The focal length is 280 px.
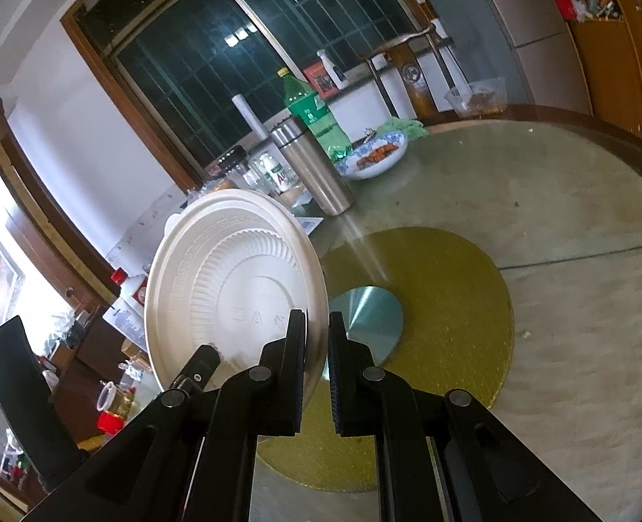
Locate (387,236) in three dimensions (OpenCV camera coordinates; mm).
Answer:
(90, -33, 378)

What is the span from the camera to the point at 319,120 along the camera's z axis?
725 millimetres

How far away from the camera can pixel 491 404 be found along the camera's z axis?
0.536ft

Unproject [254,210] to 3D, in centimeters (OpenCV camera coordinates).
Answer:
(-3.5, -2.6, 14.4)

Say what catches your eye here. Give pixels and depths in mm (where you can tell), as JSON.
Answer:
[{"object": "round glass table", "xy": [569, 237]}, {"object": "gold disc", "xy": [450, 302], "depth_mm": 251}, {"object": "steel flask", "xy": [312, 168], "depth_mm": 465}]

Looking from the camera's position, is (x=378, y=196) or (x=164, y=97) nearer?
(x=378, y=196)

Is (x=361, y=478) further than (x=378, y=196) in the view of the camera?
No

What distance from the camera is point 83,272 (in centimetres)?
124.1

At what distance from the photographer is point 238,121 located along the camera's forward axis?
4.929 feet

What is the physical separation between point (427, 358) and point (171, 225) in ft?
0.748

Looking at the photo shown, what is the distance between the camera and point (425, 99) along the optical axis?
1.116 metres

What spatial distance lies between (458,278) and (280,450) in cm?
24.6

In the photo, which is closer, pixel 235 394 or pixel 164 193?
pixel 235 394

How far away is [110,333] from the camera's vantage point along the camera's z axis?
3.940 feet

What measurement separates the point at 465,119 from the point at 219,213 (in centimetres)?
66.0

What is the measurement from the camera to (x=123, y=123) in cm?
121.7

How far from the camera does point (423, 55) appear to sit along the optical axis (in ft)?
3.355

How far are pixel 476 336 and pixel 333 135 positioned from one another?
0.702 meters
